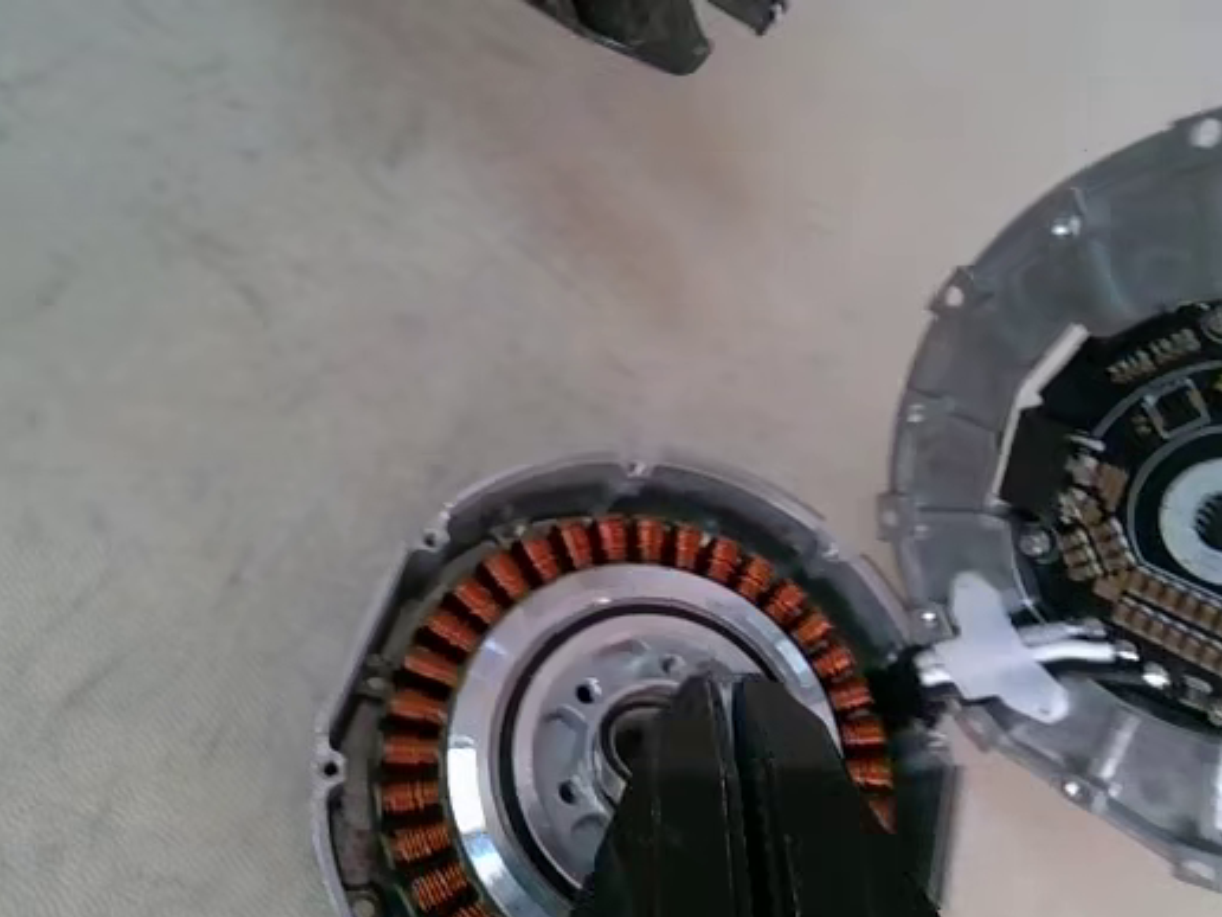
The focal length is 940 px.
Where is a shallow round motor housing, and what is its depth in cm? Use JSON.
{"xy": [1145, 427], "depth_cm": 11.3}
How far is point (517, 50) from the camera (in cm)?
20.7
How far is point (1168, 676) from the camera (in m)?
0.114
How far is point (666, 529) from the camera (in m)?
0.120
